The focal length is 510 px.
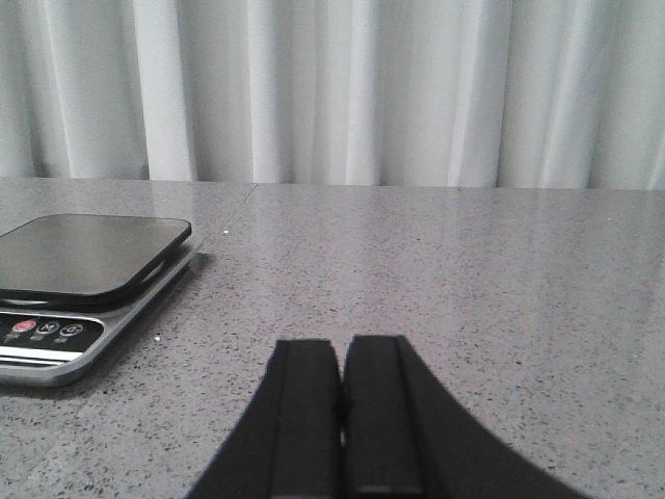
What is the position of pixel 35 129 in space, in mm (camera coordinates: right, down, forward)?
(-424, -156, 746)

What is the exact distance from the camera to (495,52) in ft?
2.135

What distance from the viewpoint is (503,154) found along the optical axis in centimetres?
71.3

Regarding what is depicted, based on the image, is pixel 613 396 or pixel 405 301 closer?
pixel 613 396

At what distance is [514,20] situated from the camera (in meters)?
0.645

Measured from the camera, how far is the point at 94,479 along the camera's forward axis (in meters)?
0.223

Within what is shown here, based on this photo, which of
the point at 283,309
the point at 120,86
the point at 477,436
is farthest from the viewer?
the point at 120,86

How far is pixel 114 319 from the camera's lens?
31.1 centimetres

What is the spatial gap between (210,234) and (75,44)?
1.173 feet

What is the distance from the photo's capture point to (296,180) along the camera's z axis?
73.3 centimetres

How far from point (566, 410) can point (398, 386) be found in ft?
0.720

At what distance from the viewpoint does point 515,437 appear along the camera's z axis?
250mm

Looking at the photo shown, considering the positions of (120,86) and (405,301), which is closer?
(405,301)

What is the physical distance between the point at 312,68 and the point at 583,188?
0.400m

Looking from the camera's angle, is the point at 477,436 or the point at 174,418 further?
the point at 174,418

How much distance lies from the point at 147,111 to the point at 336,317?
0.483 m

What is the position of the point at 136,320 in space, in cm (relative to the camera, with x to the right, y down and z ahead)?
(-13.2, 5.7, 35.1)

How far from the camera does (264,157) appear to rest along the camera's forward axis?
0.707m

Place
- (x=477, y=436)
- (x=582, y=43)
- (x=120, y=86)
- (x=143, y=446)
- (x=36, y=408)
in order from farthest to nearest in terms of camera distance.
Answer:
(x=120, y=86) → (x=582, y=43) → (x=36, y=408) → (x=143, y=446) → (x=477, y=436)

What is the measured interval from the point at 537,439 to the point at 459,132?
50.9 centimetres

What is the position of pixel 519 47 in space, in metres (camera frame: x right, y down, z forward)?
(0.241, -0.241, 0.655)

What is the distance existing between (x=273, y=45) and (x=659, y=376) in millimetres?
548

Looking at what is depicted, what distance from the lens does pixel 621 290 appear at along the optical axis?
0.402 meters
